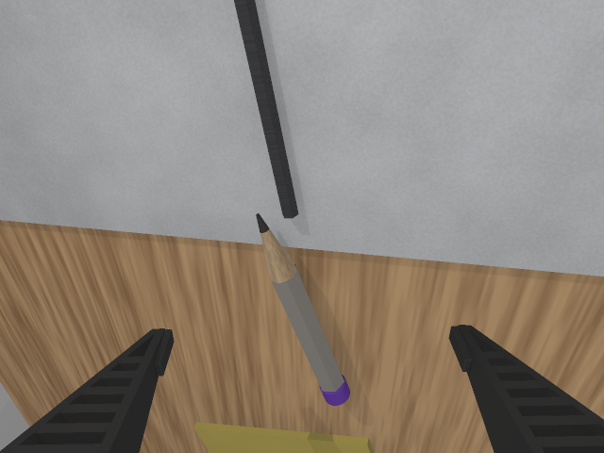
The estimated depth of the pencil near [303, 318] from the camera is 0.162 metres.
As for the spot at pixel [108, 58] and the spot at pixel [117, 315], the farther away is the spot at pixel [117, 315].
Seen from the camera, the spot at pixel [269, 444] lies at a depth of 0.239 metres.
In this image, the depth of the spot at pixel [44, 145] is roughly 0.162 metres.
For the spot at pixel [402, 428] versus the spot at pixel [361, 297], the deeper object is the spot at pixel [402, 428].
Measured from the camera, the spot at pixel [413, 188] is 0.133 metres away.
